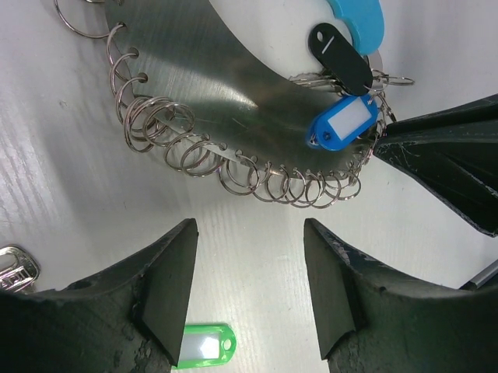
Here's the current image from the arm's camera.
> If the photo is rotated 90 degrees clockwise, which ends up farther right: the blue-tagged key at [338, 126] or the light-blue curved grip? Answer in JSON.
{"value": "the light-blue curved grip"}
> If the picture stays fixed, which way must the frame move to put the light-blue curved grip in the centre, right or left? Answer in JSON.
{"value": "right"}
